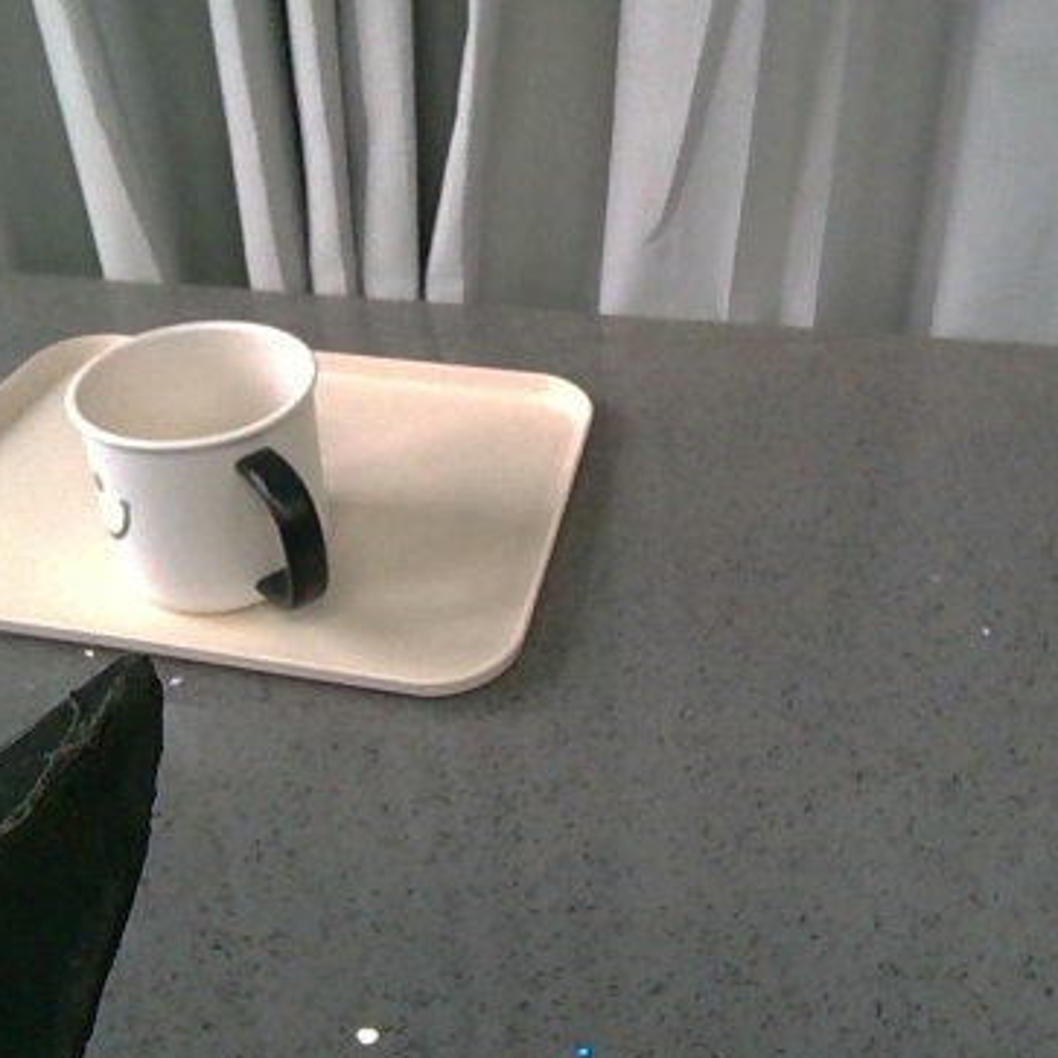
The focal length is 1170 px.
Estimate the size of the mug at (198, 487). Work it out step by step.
True span ≈ 12.1 cm
Edges: (186, 326), (208, 614)
Apparent span = √((208 − 186)² + (614 − 326)²) = 289 px
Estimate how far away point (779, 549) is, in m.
0.502
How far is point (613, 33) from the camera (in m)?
0.612
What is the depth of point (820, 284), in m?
0.656
